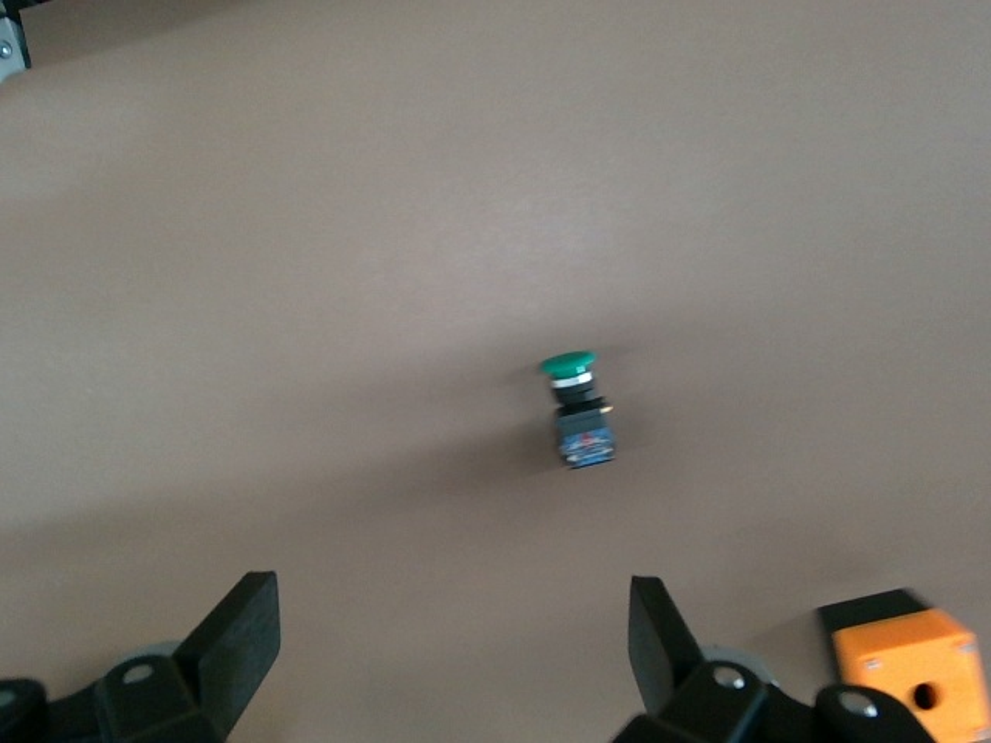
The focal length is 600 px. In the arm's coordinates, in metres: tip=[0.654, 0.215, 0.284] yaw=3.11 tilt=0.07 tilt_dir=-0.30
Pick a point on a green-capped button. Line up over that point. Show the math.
Green-capped button: at (569, 364)
Where the gripper would land: (507, 416)
Error right in the picture ≈ 0.044 m
Error up in the picture ≈ 0.040 m
Picture right, in the arm's axes = (cos(yaw), sin(yaw)) = (cos(3.11), sin(3.11)) = (-1.000, 0.032)
Picture up, in the arm's axes = (-sin(yaw), cos(yaw)) = (-0.032, -1.000)
Move = error right × picture right + error up × picture up = 0.044 × (-1.000, 0.032) + 0.040 × (-0.032, -1.000) = (-0.045, -0.039) m
Target = tip + move = (0.654, 0.215) + (-0.045, -0.039) = (0.609, 0.176) m
Distance to move = √((-0.045)² + (-0.039)²) = 0.060 m
Already lined up (within 0.02 m)? 0.060 ≥ 0.02, so no
